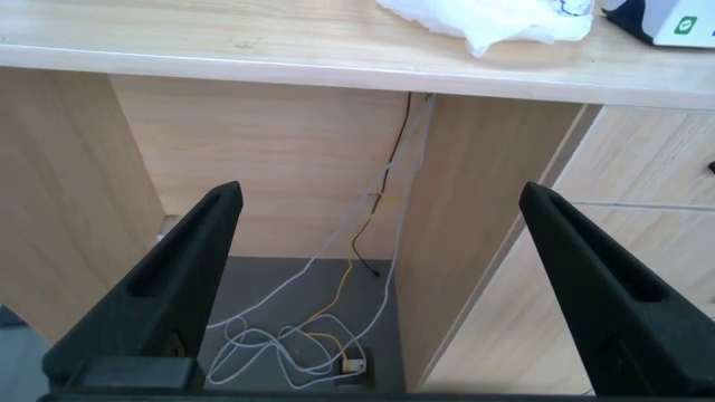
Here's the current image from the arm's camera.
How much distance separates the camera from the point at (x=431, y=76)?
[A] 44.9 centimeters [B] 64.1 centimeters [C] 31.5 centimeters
[C] 31.5 centimeters
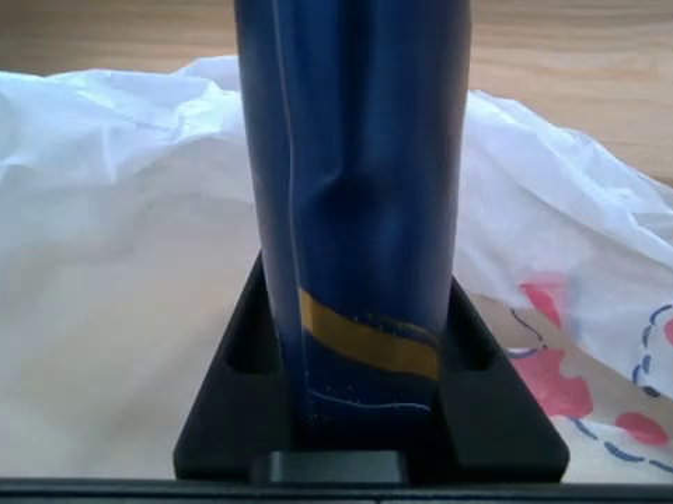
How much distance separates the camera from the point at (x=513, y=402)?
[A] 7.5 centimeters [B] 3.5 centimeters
[A] 7.5 centimeters
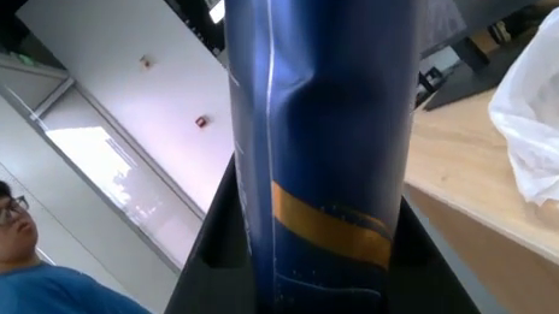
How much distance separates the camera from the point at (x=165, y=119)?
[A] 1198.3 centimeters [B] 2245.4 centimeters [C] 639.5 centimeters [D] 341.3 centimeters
[D] 341.3 centimeters
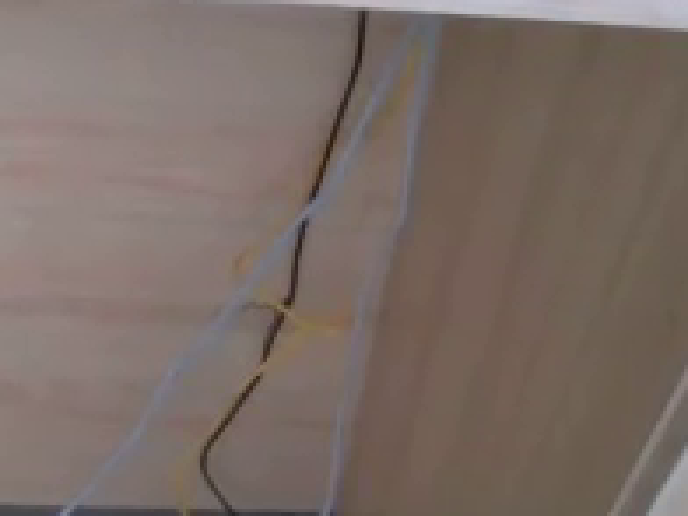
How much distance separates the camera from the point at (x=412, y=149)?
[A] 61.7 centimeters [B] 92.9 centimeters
[B] 92.9 centimeters
